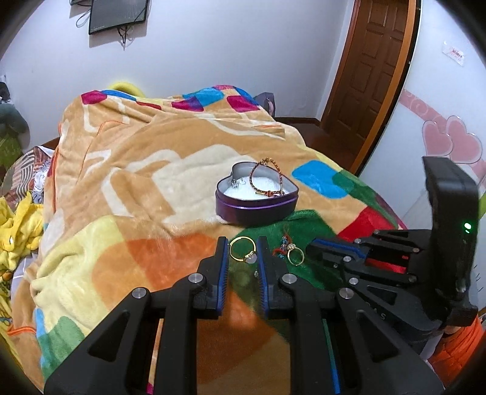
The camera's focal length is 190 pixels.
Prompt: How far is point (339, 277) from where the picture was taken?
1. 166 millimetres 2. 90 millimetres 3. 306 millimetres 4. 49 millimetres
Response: 1

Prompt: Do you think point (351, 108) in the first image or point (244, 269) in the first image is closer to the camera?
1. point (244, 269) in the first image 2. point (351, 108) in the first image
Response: 1

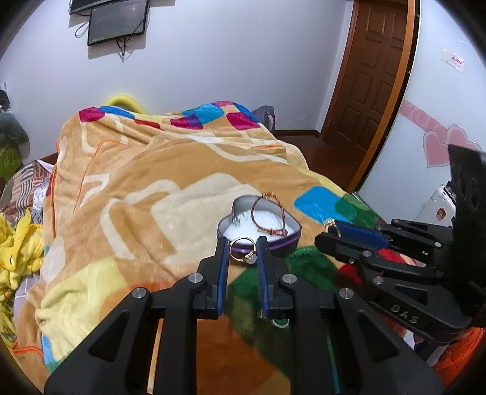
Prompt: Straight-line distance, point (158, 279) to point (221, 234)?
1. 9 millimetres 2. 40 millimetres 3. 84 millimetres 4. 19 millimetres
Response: 3

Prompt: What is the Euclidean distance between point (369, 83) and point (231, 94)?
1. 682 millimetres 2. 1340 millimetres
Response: 2

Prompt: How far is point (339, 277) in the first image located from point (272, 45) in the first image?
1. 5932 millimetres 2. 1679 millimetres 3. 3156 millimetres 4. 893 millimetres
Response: 2

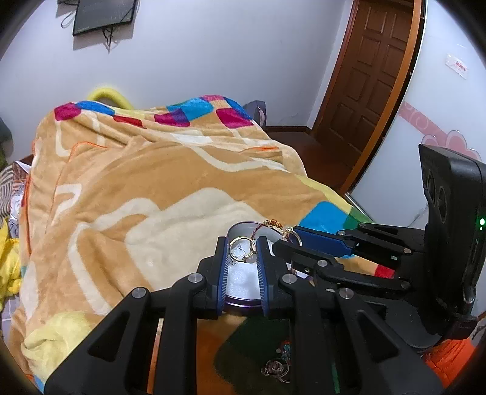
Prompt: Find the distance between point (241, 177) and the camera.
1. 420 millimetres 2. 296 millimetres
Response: 2

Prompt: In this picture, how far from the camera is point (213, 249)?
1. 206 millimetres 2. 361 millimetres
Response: 1

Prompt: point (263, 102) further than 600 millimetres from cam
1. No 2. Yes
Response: 2

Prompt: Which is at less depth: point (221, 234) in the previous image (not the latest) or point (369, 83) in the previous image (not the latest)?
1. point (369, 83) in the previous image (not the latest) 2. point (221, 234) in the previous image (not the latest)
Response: 2

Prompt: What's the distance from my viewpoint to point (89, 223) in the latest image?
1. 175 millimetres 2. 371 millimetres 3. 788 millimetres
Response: 1

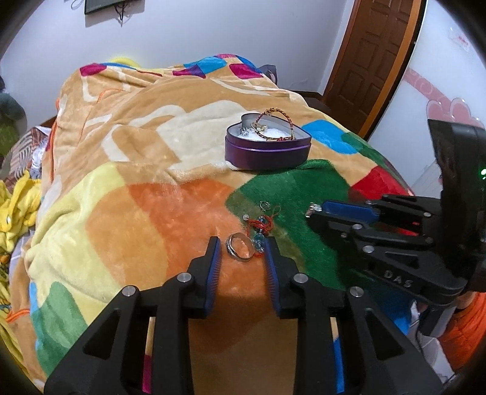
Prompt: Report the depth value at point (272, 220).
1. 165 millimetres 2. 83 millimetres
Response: 1

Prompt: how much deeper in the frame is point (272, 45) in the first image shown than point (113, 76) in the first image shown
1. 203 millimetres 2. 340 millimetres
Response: 2

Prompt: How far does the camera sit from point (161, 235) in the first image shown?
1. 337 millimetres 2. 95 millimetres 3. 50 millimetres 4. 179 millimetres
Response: 4

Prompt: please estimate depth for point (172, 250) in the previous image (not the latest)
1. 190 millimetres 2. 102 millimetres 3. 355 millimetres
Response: 1

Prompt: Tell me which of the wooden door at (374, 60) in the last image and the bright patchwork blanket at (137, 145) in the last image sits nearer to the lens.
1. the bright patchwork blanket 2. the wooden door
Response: 1

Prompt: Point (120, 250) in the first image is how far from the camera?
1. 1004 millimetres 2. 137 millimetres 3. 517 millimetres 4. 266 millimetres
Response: 2

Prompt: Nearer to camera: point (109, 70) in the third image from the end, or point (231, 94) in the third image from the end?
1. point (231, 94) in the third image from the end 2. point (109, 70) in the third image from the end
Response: 2

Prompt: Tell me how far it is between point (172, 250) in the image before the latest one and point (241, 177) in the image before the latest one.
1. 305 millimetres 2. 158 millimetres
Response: 2

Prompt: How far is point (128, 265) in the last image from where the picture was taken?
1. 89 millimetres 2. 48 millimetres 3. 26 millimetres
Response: 1

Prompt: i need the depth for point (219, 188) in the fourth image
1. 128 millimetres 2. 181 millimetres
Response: 2

